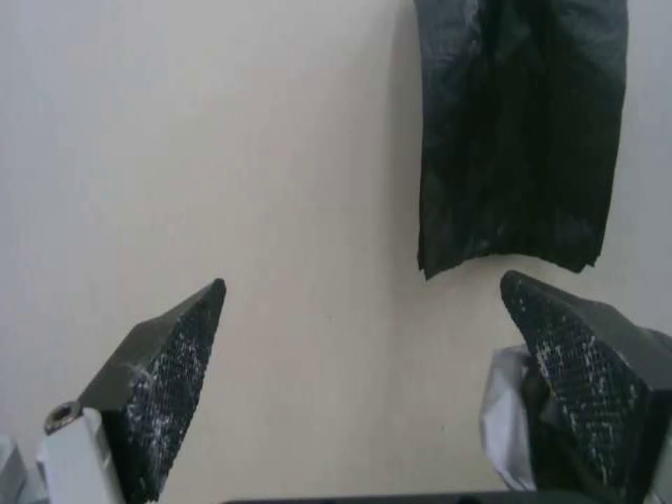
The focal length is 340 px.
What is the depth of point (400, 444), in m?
0.58
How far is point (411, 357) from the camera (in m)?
0.56
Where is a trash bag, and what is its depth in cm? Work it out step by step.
Position in the image: (523, 75)
Edges: (423, 139), (619, 137)
Apparent size = √((619 − 423)² + (139 − 137)²) = 196 px
Physical size ≈ 24.2 cm
Depth = focal length × physical size / apparent size = 340 × 24.2 / 196 = 42.0 cm
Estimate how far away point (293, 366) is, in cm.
54.0
